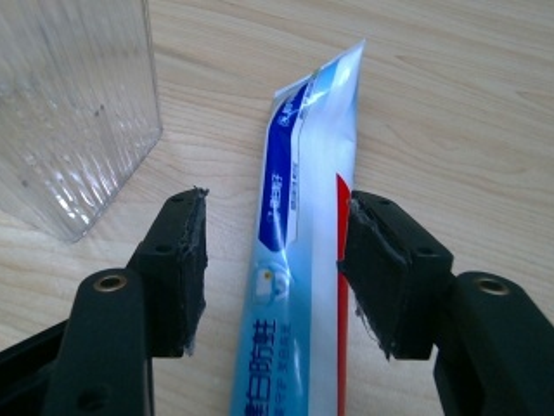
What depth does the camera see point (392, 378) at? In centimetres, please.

Roughly 15.2 cm.

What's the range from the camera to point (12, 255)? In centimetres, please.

Roughly 15.7 cm.

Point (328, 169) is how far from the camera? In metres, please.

Roughly 0.158 m.

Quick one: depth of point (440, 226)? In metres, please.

Roughly 0.189 m.

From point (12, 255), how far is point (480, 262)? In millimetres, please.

Roughly 213 mm.

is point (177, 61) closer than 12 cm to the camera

No.

